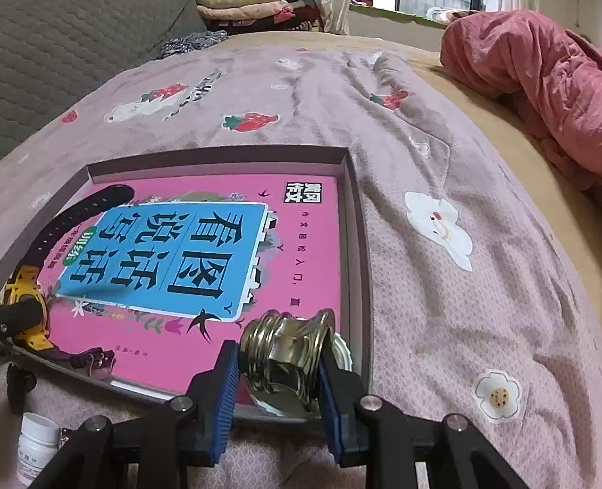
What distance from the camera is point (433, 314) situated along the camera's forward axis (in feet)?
0.550

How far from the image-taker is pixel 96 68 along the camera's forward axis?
0.652 m

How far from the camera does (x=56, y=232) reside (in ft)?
0.453

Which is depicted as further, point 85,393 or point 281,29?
point 281,29

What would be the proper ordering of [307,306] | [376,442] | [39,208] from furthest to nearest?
[39,208], [307,306], [376,442]

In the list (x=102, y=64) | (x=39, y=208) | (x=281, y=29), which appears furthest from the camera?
(x=281, y=29)

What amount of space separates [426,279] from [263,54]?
68.0cm

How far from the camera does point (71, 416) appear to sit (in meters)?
0.107

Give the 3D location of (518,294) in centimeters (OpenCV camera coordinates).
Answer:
(17.0, 3.3, 17.6)

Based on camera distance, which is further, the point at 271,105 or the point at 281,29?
the point at 281,29

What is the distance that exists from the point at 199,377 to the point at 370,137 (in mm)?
325

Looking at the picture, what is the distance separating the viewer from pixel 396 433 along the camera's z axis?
60 mm

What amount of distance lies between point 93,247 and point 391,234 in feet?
0.815

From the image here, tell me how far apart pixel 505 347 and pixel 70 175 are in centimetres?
49.3

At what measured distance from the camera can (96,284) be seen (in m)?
0.173

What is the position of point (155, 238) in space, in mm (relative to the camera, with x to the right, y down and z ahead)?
(-114, -7, 207)

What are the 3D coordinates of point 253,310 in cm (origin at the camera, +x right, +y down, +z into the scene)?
(-2.7, 3.8, 16.2)

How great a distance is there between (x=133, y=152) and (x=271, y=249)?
253mm

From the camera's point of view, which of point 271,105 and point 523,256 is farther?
point 271,105

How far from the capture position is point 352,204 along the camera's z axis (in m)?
0.208

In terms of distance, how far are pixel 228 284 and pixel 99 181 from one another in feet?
0.790

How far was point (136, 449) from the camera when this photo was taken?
0.052 metres

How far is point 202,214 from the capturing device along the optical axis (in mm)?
227
